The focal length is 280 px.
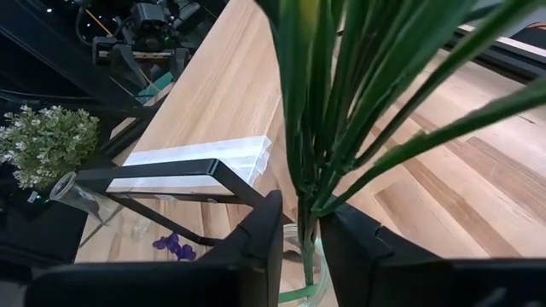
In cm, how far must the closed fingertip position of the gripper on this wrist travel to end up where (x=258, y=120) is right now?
12.2

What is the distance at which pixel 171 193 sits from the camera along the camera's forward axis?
0.227m

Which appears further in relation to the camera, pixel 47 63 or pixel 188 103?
pixel 47 63

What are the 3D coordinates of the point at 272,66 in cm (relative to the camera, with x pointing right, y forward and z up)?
(-0.6, 26.1, 8.3)

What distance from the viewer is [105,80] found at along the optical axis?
2.936 m

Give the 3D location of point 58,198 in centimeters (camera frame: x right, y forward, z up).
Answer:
(-30.9, 38.4, -6.2)

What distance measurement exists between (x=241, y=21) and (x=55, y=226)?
105.38 inches

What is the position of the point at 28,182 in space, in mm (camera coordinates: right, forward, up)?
(-499, 545, -57)

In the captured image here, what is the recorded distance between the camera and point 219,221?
1.298ft

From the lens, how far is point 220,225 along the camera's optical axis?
0.390 metres

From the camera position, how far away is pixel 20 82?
2333 millimetres

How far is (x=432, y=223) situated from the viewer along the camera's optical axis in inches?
9.73

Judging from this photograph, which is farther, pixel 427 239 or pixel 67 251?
pixel 67 251

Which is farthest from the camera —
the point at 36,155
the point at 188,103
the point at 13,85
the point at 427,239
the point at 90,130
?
the point at 13,85

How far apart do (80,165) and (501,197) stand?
0.706m

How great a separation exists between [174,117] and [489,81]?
35.1 cm

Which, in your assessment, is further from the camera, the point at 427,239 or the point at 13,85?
the point at 13,85

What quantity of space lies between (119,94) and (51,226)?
149.8 cm

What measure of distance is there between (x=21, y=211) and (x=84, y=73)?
7.932 ft

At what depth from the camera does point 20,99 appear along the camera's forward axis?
612mm

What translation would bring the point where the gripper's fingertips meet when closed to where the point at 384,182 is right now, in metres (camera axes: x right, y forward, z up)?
(0.103, 0.188, -0.012)

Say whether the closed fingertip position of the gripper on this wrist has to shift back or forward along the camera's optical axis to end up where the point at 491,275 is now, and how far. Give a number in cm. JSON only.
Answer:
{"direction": "back", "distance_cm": 7.3}

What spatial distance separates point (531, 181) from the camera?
227 millimetres

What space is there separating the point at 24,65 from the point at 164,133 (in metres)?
2.907

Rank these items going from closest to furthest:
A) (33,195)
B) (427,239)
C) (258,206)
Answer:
(258,206) → (427,239) → (33,195)

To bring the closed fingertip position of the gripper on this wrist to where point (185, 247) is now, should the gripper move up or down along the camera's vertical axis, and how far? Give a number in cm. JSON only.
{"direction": "down", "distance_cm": 9.6}

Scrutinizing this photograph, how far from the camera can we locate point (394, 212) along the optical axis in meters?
0.272
